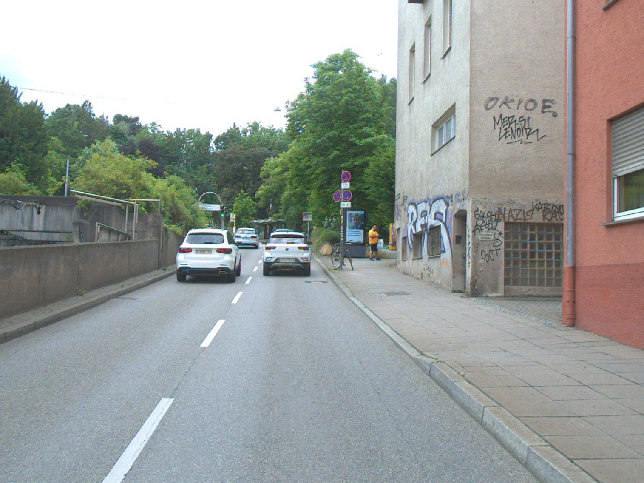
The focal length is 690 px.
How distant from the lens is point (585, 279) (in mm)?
10291

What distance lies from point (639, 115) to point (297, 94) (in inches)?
1531

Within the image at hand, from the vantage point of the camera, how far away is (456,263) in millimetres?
17478

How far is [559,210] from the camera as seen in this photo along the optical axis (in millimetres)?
15537

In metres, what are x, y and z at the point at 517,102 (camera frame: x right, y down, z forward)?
(4.64, -3.15, 16.46)

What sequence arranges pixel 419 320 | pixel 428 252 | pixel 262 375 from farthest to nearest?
1. pixel 428 252
2. pixel 419 320
3. pixel 262 375

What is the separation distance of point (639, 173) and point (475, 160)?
6.82m

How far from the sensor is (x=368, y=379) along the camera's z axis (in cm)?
743

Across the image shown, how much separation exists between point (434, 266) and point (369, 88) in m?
21.8

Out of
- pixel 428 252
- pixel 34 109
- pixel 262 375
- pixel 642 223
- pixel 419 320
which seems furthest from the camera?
pixel 34 109

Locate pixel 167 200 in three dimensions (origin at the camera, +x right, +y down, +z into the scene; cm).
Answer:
(-692, -176, 3053)

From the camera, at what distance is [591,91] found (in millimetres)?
10226

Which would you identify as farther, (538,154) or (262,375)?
(538,154)

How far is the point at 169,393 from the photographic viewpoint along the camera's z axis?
670 centimetres

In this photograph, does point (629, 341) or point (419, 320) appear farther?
point (419, 320)

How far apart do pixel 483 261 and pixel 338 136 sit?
86.1 ft

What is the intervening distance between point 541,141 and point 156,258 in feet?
44.3

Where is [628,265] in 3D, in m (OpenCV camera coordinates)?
(3.98, 0.29, 9.07)

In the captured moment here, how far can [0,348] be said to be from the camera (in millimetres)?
9079

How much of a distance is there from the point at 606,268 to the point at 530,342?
1.56 m

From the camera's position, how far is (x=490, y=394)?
6.13 metres

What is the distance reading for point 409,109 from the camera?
24.1 meters

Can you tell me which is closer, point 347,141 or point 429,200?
point 429,200
